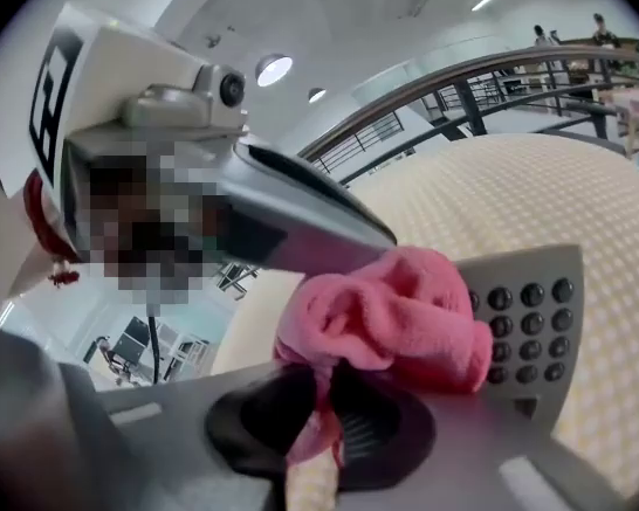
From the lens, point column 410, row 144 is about 2.3 feet away.
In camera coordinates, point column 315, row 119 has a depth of 17.4 feet.
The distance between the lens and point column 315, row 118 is 17.4 feet.
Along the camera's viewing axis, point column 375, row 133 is 18.3 feet out.
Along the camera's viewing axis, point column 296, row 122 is 17.5 feet out.
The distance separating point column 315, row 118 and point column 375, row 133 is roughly 7.0 feet.
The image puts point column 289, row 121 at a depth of 16.9 feet.
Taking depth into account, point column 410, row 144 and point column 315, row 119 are 20.3 feet apart.
